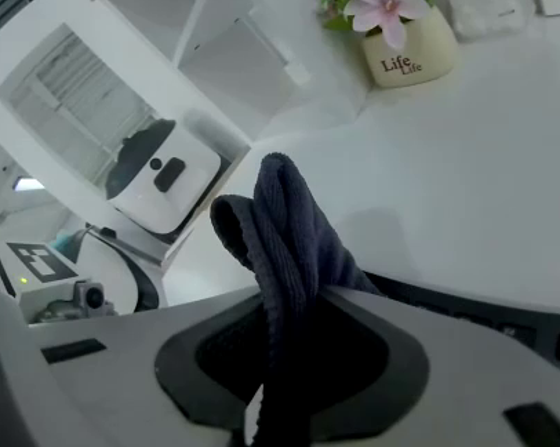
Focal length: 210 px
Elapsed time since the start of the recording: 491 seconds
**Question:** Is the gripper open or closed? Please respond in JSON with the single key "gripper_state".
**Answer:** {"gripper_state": "closed"}

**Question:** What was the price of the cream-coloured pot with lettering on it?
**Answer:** The price of the pot cannot be determined from the photo.

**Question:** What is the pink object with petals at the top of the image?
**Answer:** A flower

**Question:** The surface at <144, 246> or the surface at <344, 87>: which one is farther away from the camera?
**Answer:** surface at <144, 246>

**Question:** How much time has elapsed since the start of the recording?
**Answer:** The elapsed time since the start of the recording is 491 seconds.

